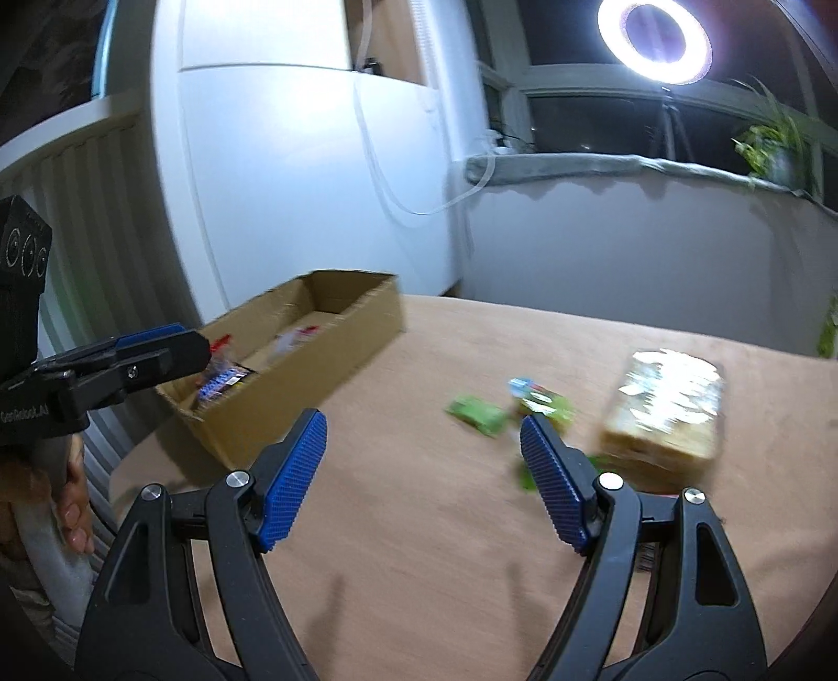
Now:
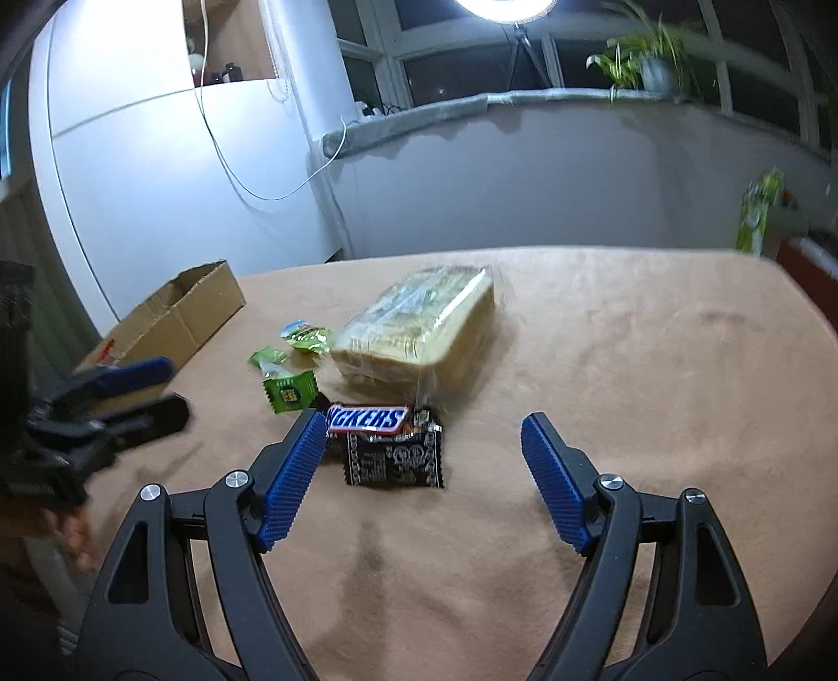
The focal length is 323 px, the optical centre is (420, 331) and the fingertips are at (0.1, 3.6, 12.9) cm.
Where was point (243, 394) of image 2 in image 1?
[459, 457]
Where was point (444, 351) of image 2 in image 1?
[714, 446]
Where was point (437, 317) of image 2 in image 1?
[702, 413]
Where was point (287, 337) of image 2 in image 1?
[525, 399]
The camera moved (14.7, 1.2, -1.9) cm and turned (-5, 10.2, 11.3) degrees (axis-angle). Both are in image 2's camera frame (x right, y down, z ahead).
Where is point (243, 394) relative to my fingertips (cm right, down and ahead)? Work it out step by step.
In image 1: (459, 457)
Lens distortion: too large to triangulate
Depth: about 22.9 cm
Right of the camera: about -14.3 cm
Down from the camera: about 5.1 cm
From the fingertips = (right, down, depth) - fingertips = (-14.3, 5.1, 22.9) - (0.1, 3.6, 12.9) = (-14.4, 1.5, 10.0) cm
Would closing now pinch that exact spot? no
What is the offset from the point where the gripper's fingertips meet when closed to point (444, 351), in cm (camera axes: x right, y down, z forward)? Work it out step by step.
In image 1: (714, 446)
Lens distortion: too large to triangulate
Depth: about 17.6 cm
Right of the camera = (x - centre x) * depth / focal length = (444 - 420) * 17.6 / 323 = 1.3 cm
Down from the camera = (y - centre y) * depth / focal length = (351 - 331) * 17.6 / 323 = 1.1 cm
From the fingertips = (right, down, depth) - fingertips = (1.3, 1.1, 17.6) - (0.1, 3.6, 12.9) = (1.2, -2.5, 4.7) cm
Would closing now pinch that exact spot? no
